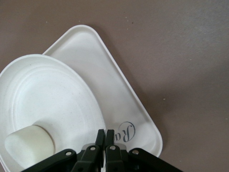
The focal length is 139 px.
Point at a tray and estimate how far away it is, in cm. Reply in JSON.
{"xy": [107, 86], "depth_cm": 20.3}
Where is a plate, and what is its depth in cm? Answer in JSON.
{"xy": [43, 93], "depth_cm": 18.9}
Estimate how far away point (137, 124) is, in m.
0.197
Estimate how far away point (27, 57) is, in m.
0.164
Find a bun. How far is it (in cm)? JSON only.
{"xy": [30, 145], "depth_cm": 17.8}
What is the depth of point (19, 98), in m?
0.198
